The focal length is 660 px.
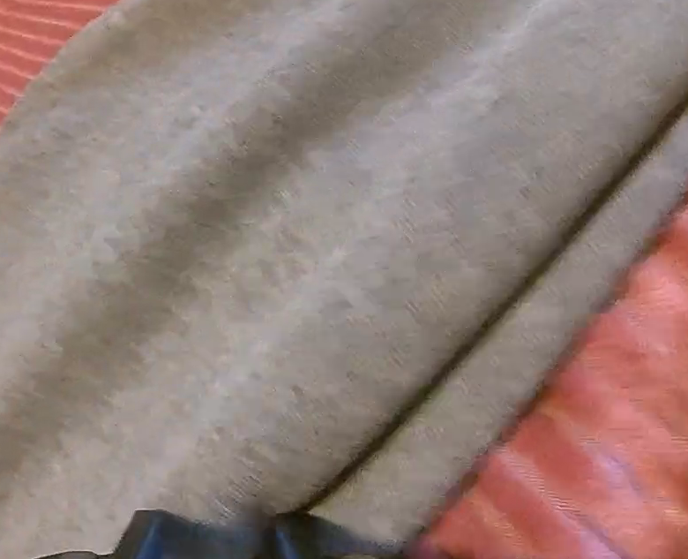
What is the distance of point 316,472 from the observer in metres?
0.122

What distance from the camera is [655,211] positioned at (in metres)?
0.117

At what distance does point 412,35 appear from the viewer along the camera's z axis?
5.43 inches

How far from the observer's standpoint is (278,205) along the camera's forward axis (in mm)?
148

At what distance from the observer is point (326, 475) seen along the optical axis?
0.402 feet

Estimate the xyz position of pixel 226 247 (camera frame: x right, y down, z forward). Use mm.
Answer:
(-27, -7, 147)

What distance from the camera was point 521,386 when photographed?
11.6 cm

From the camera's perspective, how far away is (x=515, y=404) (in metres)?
0.116

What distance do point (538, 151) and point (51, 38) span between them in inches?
12.51

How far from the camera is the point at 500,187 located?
0.414 ft

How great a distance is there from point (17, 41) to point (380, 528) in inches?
15.27

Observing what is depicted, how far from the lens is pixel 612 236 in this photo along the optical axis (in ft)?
0.389

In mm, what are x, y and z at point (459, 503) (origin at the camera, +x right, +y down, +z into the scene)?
(23, 41, 116)

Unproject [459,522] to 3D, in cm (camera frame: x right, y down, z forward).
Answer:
(2.3, 4.4, 11.5)
